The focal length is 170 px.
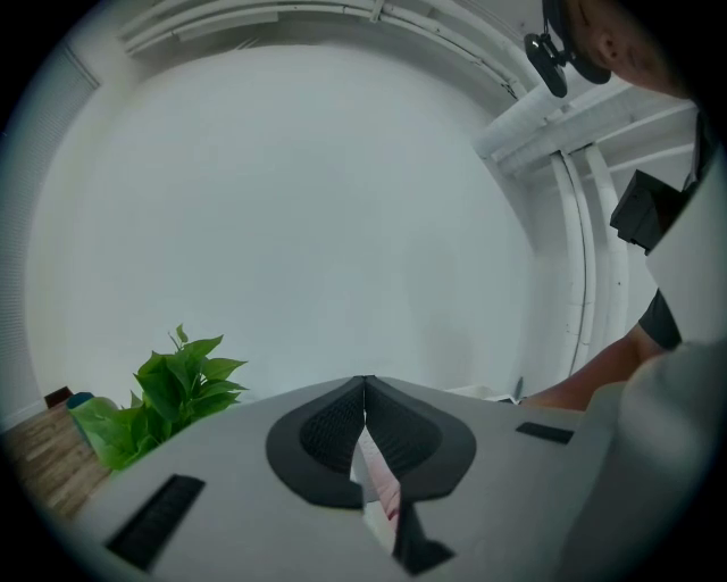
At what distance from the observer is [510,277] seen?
71.3 cm

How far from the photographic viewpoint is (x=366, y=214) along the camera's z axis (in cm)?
54.2

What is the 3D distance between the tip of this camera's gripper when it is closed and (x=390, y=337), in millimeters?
477

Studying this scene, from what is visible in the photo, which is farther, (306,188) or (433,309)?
(433,309)

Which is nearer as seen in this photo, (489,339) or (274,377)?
(274,377)

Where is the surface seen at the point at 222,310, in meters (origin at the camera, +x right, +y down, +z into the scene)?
(-0.445, 0.057, 0.446)

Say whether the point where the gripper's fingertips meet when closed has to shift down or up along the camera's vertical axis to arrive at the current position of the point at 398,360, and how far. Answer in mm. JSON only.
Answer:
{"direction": "down", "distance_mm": 190}

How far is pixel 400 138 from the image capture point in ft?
1.863

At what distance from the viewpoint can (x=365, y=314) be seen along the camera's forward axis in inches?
21.57

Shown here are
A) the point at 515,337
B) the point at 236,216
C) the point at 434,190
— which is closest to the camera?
the point at 236,216

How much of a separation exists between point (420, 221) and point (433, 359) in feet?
1.736

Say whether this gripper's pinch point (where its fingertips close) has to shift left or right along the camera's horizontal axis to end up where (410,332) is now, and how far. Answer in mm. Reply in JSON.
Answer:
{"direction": "right", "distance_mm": 158}

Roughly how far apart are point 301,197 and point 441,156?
0.642m

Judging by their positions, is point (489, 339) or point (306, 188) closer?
point (306, 188)

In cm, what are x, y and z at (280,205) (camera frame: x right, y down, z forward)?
(-26.8, -28.0, 47.9)

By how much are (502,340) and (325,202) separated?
3.288 feet

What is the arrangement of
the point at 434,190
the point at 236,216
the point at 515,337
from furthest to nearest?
the point at 515,337, the point at 434,190, the point at 236,216

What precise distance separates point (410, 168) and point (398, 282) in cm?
46.2

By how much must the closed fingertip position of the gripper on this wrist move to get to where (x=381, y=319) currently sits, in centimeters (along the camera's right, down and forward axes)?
(4.9, 3.7, 45.0)

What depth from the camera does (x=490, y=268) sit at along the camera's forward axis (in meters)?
0.673

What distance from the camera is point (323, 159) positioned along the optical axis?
0.504 metres

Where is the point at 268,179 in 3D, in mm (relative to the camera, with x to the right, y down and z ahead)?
(-318, -380, 466)

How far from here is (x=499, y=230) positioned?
0.693 meters

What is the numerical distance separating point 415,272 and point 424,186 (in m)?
0.350

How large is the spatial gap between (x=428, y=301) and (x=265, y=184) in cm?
69.8

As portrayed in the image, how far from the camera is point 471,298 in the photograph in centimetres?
64.8

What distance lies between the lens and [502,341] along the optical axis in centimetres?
70.9
